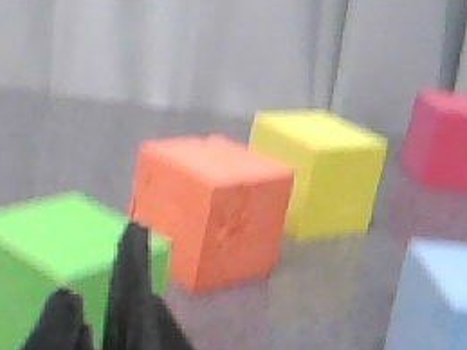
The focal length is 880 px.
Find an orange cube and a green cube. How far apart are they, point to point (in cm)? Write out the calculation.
Orange cube: at (208, 193), depth ≈ 44.2 cm
Green cube: at (38, 248), depth ≈ 33.8 cm
Gap across the image ≈ 7.8 cm
Depth gap = 44.2 − 33.8 = 10.4 cm
Total distance = √(gap across the image² + depth gap²) = √(7.8² + 10.4²) = 13.0 cm
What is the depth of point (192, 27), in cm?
78.5
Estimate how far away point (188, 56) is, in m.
0.796
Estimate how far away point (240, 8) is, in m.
0.779
